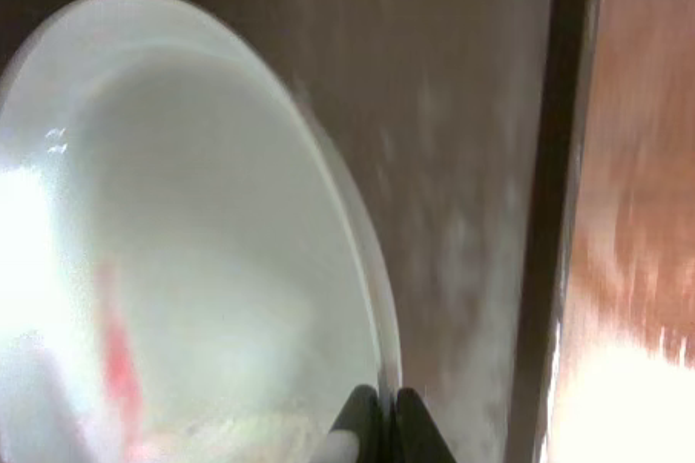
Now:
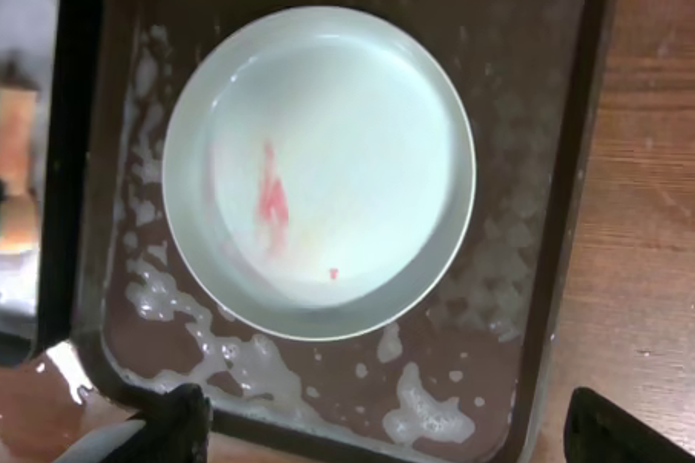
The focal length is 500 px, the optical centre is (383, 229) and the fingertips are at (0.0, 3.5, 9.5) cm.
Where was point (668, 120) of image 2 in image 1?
[651, 239]
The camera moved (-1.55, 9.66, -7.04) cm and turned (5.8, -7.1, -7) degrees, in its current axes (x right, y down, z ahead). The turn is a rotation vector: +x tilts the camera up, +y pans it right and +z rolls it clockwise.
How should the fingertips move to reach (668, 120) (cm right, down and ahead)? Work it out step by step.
In image 1: (651, 239)
Lens distortion: small
Without the rotation = (651, 239) rotated by (-5.8, 7.1, 7) degrees = (734, 332)
Shift in y = 332 − 120 = 212 px
Pixels from centre = 332 − 229 = 103 px
Depth = (focal length × move down − pixels from centre × move ahead) ÷ shift = (500 × 9.66 − 103 × (-7.04)) ÷ 212 = (4830 − (-725.12)) ÷ 212 = 5555.12 ÷ 212 = 26.2 cm
Right of the camera ≈ 15.1 cm
Down from the camera ≈ -5.8 cm
Offset = (right, down, depth) − fingertips = (15.1, -5.8, 26.2) − (0.0, 3.5, 9.5) = (15.1, -9.3, 16.7) cm
Between the fingers? no
